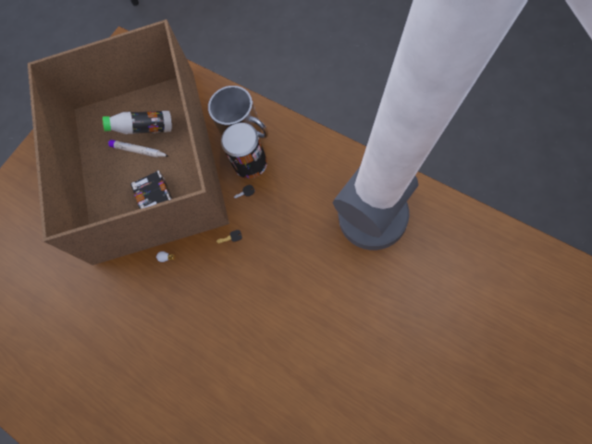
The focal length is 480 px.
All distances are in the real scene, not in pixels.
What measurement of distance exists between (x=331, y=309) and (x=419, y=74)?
57.3cm

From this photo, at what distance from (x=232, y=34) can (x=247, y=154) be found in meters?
1.190

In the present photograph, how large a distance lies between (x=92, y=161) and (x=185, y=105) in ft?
1.053

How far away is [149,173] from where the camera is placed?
41.63 inches

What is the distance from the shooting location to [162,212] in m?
0.866

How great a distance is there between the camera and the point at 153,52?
1.042m

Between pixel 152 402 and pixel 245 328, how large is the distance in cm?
21.8

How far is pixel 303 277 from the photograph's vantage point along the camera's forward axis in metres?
0.943

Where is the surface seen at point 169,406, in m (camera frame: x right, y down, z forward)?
(-0.234, 0.341, 0.892)

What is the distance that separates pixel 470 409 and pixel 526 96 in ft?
4.101

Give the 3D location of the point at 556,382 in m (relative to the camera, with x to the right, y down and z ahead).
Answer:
(0.445, 0.274, 0.833)

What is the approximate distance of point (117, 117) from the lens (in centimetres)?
101.4

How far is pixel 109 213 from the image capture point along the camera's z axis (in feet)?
3.400

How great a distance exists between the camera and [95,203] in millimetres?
1048

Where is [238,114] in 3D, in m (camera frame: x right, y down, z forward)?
(-0.130, -0.241, 1.080)

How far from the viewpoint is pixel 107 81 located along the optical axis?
3.563 feet

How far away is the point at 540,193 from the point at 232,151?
3.662 ft

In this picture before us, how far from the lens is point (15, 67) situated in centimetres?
200.8
